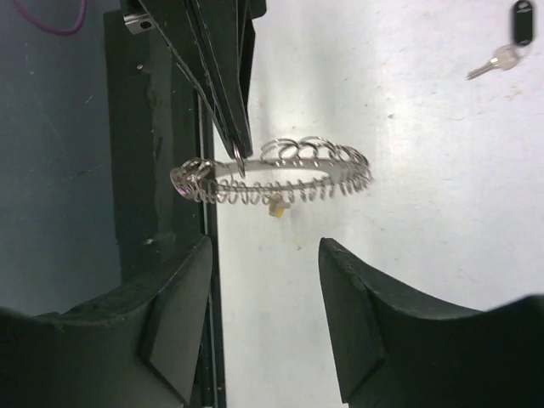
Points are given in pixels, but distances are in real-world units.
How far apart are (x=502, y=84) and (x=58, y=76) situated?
0.593 m

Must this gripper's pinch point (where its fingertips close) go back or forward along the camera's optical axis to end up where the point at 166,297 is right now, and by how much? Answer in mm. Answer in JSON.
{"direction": "back", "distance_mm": 62}

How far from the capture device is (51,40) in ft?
1.641

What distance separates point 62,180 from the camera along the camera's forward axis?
501 millimetres

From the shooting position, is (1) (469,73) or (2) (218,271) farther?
(2) (218,271)

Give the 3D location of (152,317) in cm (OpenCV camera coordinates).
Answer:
(-2.7, 2.7, 7.7)

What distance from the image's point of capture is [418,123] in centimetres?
38.2

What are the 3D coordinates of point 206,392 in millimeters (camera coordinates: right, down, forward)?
(-88, 259, 453)

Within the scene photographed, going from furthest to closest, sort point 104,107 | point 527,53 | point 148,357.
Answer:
point 104,107 → point 527,53 → point 148,357

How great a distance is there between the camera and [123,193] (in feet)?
1.555

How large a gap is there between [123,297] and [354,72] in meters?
0.387

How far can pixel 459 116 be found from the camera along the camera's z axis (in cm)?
37.2

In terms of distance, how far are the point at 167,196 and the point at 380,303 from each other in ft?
1.370

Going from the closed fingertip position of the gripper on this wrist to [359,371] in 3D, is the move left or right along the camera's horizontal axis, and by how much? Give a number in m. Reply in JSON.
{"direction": "right", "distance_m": 0.027}

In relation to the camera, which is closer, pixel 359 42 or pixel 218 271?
pixel 359 42

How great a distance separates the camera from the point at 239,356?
1.444 ft

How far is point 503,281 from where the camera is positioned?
365 millimetres

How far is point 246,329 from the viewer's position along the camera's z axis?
1.434 feet

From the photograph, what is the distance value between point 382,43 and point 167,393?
415 millimetres

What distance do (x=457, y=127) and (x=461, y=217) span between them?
0.101 m

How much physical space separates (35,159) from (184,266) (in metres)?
0.534

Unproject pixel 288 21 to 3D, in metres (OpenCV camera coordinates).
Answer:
(0.023, -0.226, 0.415)

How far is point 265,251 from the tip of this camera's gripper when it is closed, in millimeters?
282

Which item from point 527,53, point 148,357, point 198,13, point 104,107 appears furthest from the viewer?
point 104,107

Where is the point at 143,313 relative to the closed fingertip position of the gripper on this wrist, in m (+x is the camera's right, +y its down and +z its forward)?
(-0.024, 0.005, -0.078)

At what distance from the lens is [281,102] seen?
0.420 m
